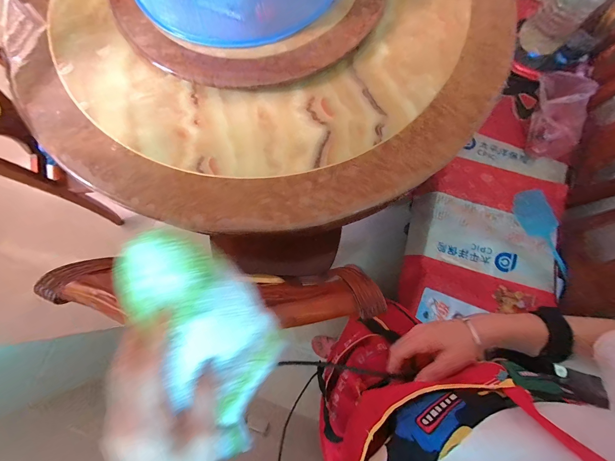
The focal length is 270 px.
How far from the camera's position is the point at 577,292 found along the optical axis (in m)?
0.886

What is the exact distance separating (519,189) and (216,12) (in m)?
1.132

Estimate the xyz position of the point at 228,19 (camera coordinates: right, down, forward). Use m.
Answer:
(-0.193, -0.518, 0.659)

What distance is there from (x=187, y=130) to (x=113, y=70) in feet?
0.990

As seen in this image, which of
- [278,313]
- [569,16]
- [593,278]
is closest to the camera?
[278,313]

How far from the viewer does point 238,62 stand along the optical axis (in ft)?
2.164

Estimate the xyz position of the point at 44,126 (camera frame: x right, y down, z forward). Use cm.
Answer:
(-65.8, -26.1, 67.2)

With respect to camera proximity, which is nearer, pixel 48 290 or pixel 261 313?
pixel 261 313

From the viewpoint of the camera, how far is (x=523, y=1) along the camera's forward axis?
120.5cm

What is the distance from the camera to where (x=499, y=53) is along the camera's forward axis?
2.273 ft

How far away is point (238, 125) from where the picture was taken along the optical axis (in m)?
0.678

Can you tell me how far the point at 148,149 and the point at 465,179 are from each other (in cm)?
101.2

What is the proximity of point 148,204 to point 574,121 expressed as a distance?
1.330 m

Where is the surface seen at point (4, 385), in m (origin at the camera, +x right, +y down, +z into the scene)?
(-0.654, 0.335, 0.579)

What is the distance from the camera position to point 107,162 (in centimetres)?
65.8

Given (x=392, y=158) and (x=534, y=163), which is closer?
(x=392, y=158)

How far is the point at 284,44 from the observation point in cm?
70.5

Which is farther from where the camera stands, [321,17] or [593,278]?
[593,278]

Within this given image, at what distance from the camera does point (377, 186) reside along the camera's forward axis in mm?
647

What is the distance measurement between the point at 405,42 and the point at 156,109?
680mm

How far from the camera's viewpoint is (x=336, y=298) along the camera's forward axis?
375mm

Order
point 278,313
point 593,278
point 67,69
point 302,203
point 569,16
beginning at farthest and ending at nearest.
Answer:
point 569,16 → point 593,278 → point 67,69 → point 302,203 → point 278,313

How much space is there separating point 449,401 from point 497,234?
918 millimetres
